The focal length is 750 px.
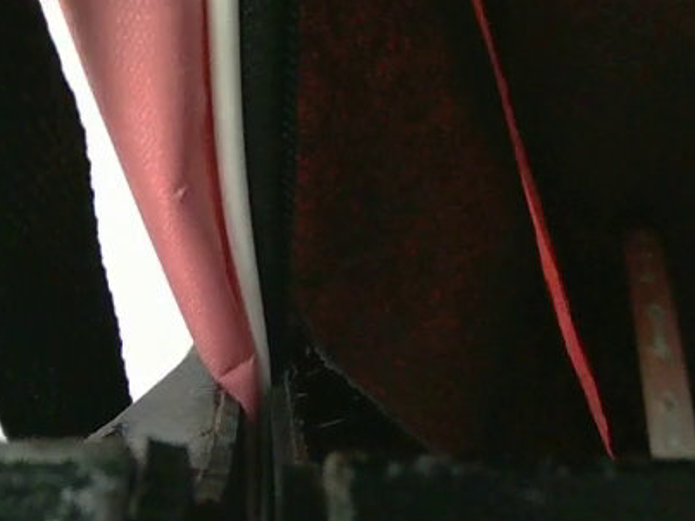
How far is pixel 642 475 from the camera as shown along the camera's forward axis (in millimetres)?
36

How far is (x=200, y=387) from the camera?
0.323 ft

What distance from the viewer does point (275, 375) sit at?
104 millimetres

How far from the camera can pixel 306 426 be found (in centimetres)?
8.7

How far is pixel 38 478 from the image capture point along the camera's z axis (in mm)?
34

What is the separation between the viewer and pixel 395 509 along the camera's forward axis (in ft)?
0.123

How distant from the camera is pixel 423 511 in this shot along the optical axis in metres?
0.035

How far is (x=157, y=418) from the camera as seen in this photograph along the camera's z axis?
88mm
